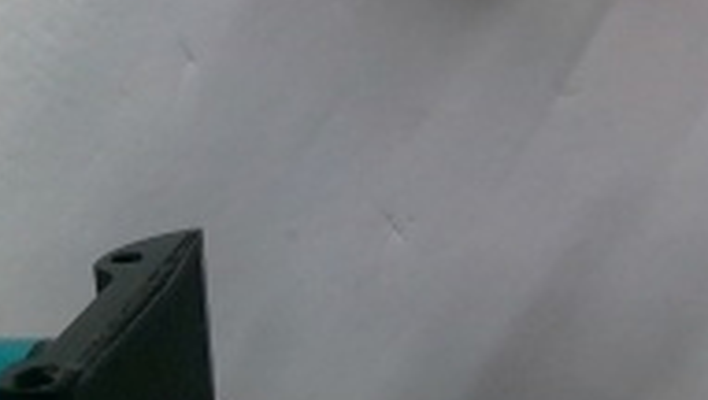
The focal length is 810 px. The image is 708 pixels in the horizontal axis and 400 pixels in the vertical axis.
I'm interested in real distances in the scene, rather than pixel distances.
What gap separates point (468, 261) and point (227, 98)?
4.9 centimetres

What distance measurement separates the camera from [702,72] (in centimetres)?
13.1

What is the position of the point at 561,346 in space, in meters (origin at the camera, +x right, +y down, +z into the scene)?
(0.036, 0.025, 0.136)

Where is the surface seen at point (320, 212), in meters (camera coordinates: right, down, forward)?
(-0.005, 0.002, 0.139)

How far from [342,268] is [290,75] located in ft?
0.111

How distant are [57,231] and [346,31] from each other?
61 mm

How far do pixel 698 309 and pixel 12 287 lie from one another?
120 mm

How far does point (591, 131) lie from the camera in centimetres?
13.4

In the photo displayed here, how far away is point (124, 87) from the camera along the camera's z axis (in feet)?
0.462

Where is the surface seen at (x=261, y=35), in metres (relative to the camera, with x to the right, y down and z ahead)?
(-0.015, -0.028, 0.138)

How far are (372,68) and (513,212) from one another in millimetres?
34

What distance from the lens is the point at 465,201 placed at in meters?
0.136

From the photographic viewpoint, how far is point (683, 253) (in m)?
0.133

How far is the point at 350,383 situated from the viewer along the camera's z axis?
0.461ft

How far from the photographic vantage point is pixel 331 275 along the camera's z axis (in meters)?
0.140

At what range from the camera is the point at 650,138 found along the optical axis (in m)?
0.133

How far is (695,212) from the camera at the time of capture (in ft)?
0.436
